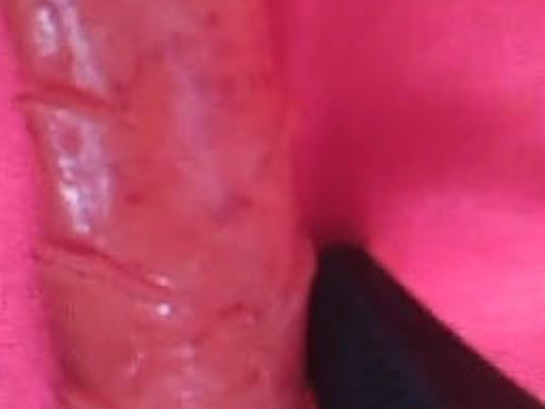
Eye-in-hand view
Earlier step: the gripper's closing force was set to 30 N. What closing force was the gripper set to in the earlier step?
30 N
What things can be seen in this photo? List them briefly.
A reddish sausage-like item, a black pointed tip, a pink surface
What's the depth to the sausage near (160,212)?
Approximately 10.6 cm.
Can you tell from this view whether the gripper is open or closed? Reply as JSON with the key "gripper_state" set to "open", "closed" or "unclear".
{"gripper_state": "unclear"}
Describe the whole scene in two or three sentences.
A shiny, reddish, sausage-like item with creases across its left side runs from the top to the bottom of the view. It lies against a bright pink background. A black tapered tip reaches in from the lower right, right beside the item.
